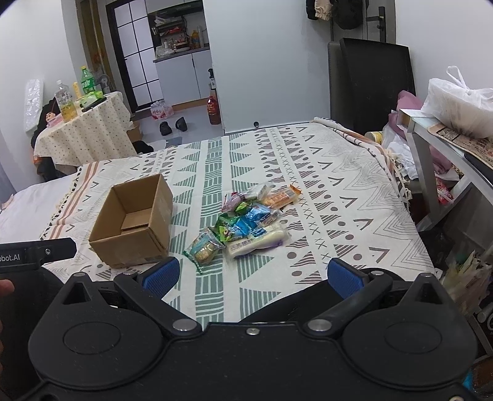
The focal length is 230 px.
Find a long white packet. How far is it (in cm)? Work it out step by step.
Position in the image: (257, 243)
Opposite edges: (229, 255), (286, 228)
Apparent size = sqrt((286 - 229)**2 + (255 - 228)**2) = 63 px
Real size ~ 12.3 cm
Distance from the camera = focal length * real size / apparent size = 230 * 12.3 / 63 = 44.9 cm
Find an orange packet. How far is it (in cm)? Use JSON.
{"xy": [280, 196], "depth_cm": 53.7}
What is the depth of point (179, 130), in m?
2.21
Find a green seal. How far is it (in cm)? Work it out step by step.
Position in the image: (204, 248)
Opposite edges: (194, 239), (214, 258)
Apparent size = sqrt((214 - 194)**2 + (258 - 239)**2) = 28 px
Real size ~ 5.5 cm
Distance from the camera = focal length * real size / apparent size = 230 * 5.5 / 28 = 45.2 cm
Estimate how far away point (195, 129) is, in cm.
216.1
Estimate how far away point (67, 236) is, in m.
0.57
